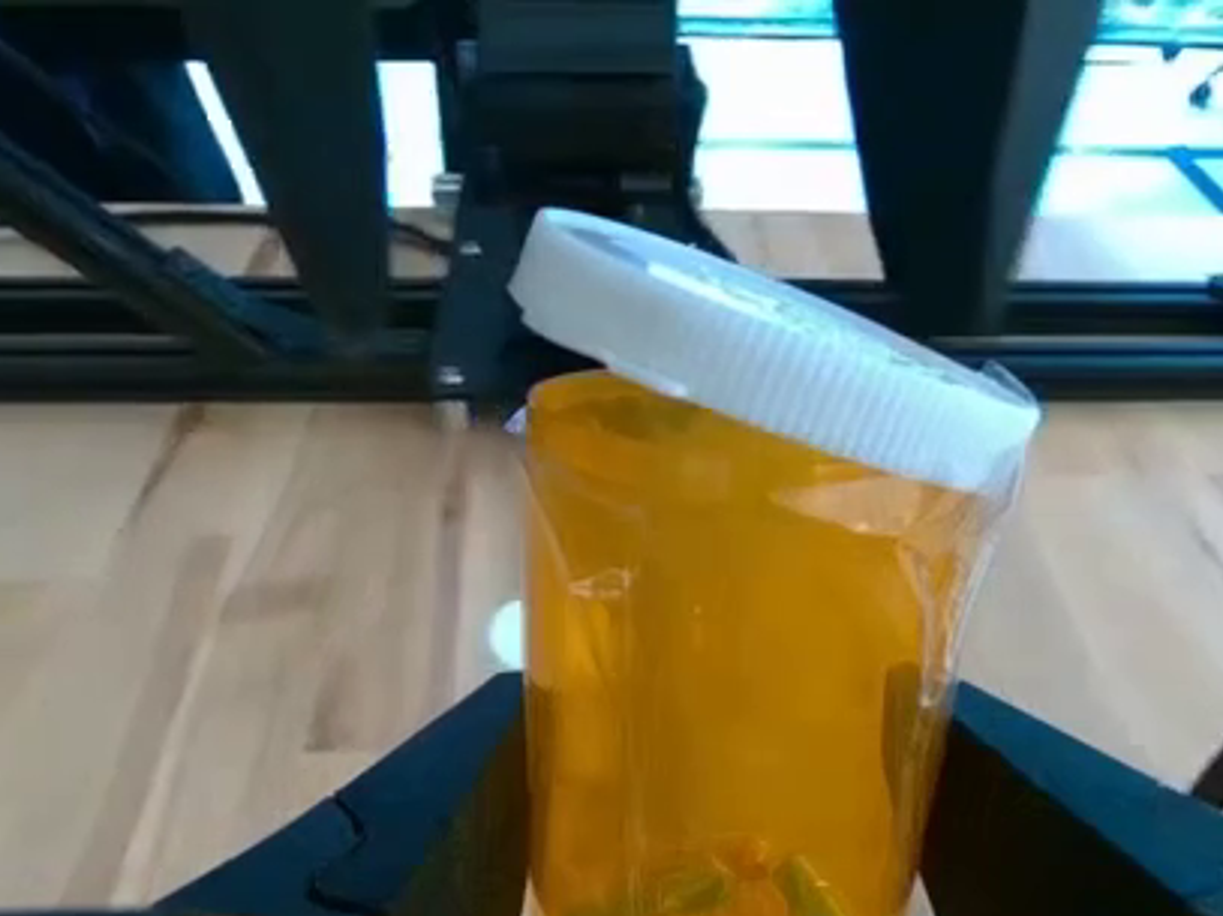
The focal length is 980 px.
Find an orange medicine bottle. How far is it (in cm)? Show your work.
Position in the image: (737, 722)
Endpoints: (527, 645), (957, 645)
Apparent span = 957 − 527 = 430 px
True span ≈ 3.8 cm
Distance = focal length × true span / apparent span = 980 × 3.8 / 430 = 8.7 cm
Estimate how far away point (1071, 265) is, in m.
0.515
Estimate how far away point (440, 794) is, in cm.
7.5
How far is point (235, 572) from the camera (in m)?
0.350
